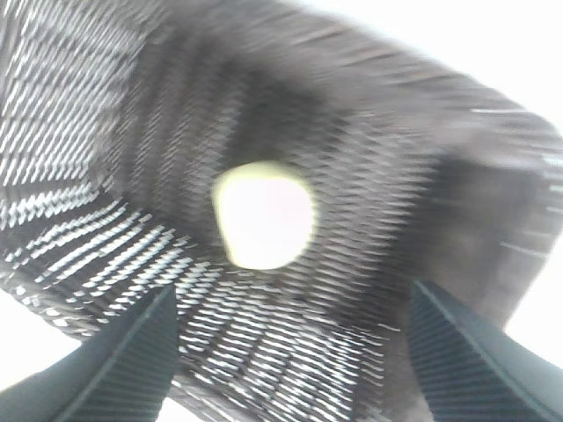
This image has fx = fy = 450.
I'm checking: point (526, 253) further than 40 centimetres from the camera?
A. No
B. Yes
A. No

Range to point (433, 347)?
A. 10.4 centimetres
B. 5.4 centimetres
A. 10.4 centimetres

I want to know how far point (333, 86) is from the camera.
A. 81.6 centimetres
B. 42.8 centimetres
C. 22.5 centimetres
C. 22.5 centimetres

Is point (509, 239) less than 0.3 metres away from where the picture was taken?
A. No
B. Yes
B. Yes

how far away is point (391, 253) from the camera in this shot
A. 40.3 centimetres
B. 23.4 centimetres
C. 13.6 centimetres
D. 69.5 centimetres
B. 23.4 centimetres

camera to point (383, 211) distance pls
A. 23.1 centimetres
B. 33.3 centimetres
A. 23.1 centimetres

